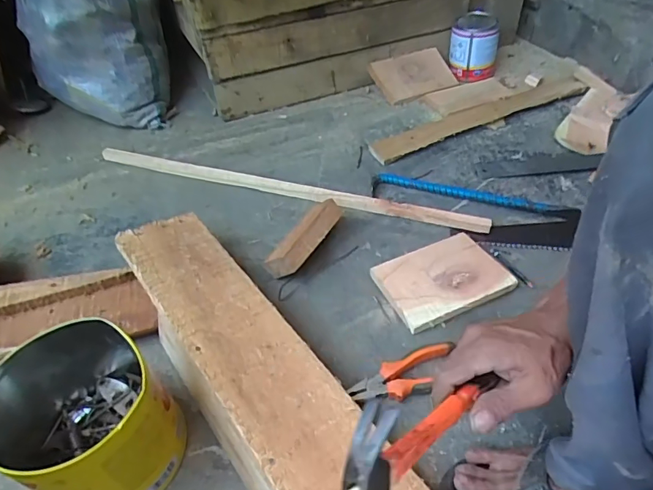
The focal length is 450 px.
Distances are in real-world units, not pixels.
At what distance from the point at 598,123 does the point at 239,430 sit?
89.9 centimetres

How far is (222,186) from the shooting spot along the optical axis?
32.84 inches

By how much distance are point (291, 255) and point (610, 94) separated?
0.836 metres

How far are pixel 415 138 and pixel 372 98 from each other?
0.181 meters

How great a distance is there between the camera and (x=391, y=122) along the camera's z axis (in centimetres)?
97.8

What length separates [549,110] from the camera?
3.341 feet

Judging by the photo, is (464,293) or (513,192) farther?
(513,192)

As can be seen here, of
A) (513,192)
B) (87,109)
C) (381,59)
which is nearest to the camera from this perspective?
(513,192)

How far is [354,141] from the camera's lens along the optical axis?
36.58 inches

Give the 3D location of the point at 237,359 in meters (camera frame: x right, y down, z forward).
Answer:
(-0.100, 0.130, 0.515)

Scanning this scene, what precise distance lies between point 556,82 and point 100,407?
3.651ft

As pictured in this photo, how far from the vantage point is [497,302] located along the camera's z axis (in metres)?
0.659

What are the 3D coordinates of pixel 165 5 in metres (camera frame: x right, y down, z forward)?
(-0.329, -0.490, 0.927)

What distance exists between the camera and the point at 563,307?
0.405m

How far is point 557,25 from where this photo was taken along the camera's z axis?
3.908 ft

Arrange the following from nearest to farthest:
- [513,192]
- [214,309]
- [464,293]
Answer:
[214,309]
[464,293]
[513,192]

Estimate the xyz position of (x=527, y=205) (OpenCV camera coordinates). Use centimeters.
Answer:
(34.6, -6.8, 78.0)

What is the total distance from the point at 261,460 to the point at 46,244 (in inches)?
21.56

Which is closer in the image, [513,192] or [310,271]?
[310,271]

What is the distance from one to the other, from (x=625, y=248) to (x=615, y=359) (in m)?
0.083

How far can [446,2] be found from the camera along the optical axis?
106.2cm

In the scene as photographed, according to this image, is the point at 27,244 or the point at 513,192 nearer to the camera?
the point at 27,244

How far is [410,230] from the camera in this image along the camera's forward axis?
2.486ft
